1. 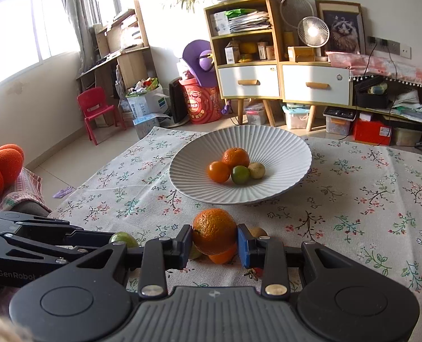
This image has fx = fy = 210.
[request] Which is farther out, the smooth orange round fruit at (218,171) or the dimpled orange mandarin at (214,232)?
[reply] The smooth orange round fruit
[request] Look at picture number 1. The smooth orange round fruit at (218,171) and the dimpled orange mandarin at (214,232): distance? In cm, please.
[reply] 17.0cm
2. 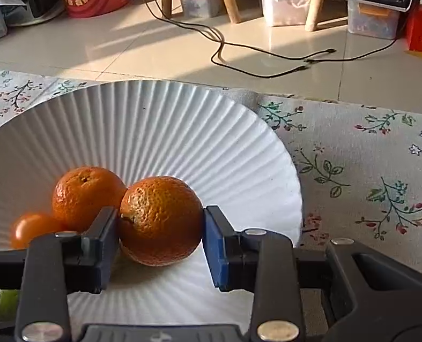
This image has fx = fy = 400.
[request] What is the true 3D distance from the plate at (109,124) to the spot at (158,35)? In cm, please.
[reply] 92.1cm
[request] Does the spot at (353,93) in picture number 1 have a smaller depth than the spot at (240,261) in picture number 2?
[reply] No
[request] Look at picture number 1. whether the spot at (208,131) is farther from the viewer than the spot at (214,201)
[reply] Yes
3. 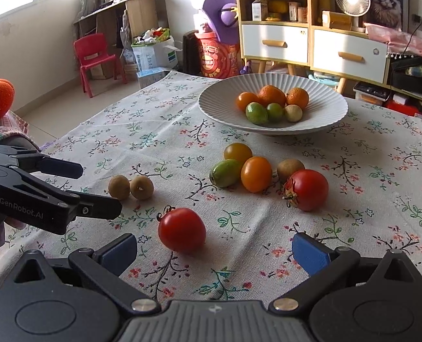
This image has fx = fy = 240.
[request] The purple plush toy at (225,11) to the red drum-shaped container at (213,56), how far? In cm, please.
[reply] 30.1cm
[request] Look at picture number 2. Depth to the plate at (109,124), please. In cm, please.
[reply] 25.9cm
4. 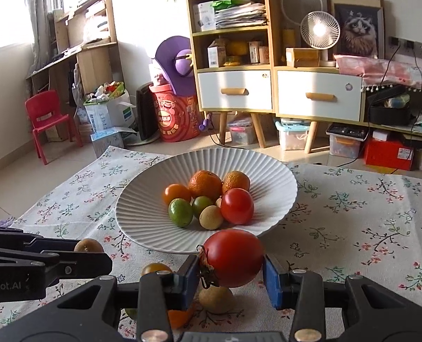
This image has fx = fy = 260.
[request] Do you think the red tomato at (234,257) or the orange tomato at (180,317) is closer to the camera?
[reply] The red tomato
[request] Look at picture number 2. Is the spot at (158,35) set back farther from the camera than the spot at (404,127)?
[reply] Yes
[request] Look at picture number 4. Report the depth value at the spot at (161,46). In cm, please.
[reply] 123.6cm
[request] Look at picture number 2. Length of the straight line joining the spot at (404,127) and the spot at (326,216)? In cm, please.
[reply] 9.8cm
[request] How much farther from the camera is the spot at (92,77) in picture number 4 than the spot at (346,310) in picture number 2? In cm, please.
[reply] 156.2cm
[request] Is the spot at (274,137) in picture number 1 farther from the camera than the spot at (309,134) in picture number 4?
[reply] No
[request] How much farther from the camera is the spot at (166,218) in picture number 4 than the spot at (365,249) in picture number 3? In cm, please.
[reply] 13.8cm
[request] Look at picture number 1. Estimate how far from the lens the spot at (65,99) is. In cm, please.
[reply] 189.6cm
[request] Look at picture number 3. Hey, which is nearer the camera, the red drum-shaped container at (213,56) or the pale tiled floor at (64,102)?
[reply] The red drum-shaped container
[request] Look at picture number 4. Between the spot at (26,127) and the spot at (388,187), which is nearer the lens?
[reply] The spot at (388,187)
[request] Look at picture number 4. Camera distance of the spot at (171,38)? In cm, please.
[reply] 126.0cm
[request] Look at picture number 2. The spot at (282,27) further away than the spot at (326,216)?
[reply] Yes
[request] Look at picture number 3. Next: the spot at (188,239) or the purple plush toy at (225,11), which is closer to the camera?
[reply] The spot at (188,239)
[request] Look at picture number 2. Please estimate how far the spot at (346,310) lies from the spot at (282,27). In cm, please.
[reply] 110.3cm
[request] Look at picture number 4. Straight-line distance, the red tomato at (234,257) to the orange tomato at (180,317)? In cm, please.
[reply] 9.3cm
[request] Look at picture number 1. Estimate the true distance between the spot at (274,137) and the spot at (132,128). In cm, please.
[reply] 170.9cm
